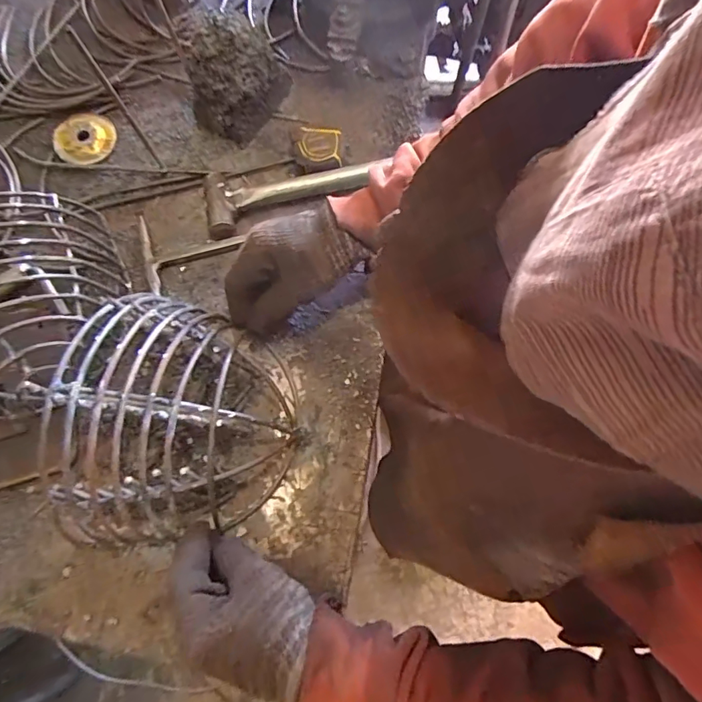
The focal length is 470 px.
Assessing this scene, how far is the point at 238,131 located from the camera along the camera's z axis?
0.581m

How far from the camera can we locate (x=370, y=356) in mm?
483

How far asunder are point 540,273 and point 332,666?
0.297m

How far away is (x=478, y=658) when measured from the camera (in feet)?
1.025

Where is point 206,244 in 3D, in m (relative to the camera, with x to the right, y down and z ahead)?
(-0.163, -0.120, 0.528)

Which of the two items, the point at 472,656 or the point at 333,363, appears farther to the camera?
the point at 333,363

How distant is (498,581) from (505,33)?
680 millimetres

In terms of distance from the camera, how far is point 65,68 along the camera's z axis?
601mm

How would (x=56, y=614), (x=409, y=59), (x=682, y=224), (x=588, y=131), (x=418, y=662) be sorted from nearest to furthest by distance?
(x=682, y=224) < (x=588, y=131) < (x=418, y=662) < (x=56, y=614) < (x=409, y=59)

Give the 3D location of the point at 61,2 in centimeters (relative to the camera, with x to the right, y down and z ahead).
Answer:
(-36.9, -44.4, 59.9)

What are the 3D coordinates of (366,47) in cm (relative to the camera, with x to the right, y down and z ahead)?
(1.9, -39.4, 60.9)

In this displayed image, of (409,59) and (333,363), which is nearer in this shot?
(333,363)

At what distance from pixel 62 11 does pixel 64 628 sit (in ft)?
2.340

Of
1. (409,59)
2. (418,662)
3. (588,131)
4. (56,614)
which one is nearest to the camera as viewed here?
(588,131)

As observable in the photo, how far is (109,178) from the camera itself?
0.559m

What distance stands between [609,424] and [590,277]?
4.5 cm

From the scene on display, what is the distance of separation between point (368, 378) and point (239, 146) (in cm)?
33.2

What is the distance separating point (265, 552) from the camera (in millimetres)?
424

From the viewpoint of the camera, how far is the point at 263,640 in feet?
1.041

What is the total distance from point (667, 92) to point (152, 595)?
485mm

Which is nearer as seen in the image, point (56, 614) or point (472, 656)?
point (472, 656)

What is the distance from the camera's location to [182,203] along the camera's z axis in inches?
21.55

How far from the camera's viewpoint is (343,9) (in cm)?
52.2
